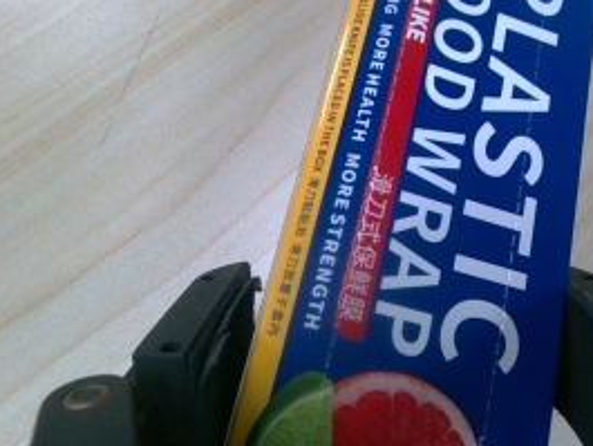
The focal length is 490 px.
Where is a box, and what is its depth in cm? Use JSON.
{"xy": [388, 440], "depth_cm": 7.4}
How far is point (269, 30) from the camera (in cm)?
14.7
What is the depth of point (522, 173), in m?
0.09
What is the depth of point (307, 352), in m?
0.07
